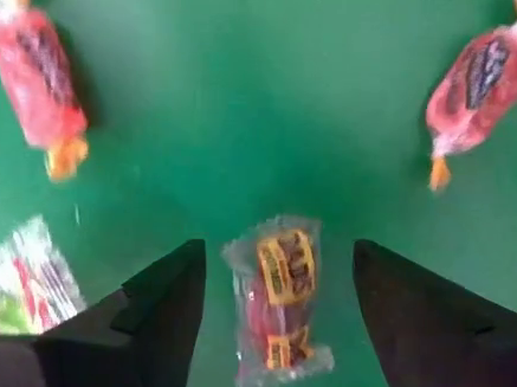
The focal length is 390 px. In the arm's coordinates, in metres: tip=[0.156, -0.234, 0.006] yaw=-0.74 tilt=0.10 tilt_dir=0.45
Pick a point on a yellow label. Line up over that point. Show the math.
Yellow label: pixel (285, 250)
Where the gripper would land: (284, 256)
Error right in the image ≈ 0.000 m
Error up in the image ≈ 0.001 m
Image right, in the arm's axes = (cos(yaw), sin(yaw)) = (cos(-0.74), sin(-0.74)) = (0.738, -0.674)
Image up, in the arm's axes = (-sin(yaw), cos(yaw)) = (0.674, 0.738)
Move = error right × image right + error up × image up = 0.000 × (0.738, -0.674) + 0.001 × (0.674, 0.738) = (0.001, 0.001) m
Target = tip + move = (0.156, -0.234) + (0.001, 0.001) = (0.157, -0.233) m
Distance to move = √(0.001² + 0.001²) = 0.001 m
Already lined up (within 0.02 m)? 0.001 < 0.02, so yes
